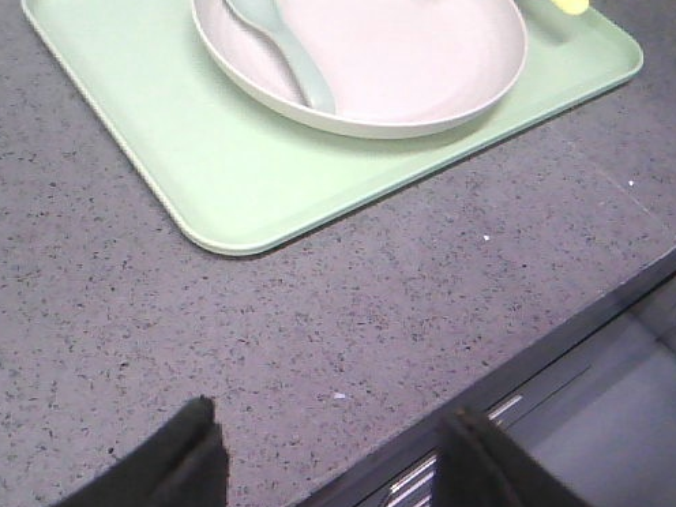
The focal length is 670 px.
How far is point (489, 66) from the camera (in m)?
0.456
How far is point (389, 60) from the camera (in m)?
0.457
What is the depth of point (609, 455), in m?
0.992
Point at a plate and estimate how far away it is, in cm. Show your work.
Location: (413, 67)
Opposite edges: (221, 68), (522, 68)
Size in pixels = 522 − 221 = 301 px
Real size ≈ 19.0 cm
Depth = focal length × real size / size in pixels = 670 × 19.0 / 301 = 42.3 cm
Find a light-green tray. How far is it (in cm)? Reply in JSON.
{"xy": [246, 179], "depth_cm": 38.2}
